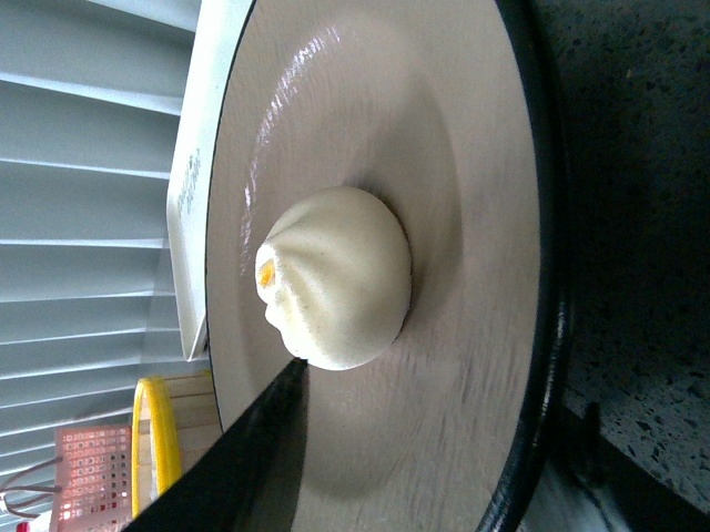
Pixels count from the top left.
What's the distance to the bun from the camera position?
12.1 centimetres
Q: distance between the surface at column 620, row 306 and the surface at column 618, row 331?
0.6 centimetres
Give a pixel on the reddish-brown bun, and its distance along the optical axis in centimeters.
I can't see the reddish-brown bun here.
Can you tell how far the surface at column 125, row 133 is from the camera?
60.0 centimetres
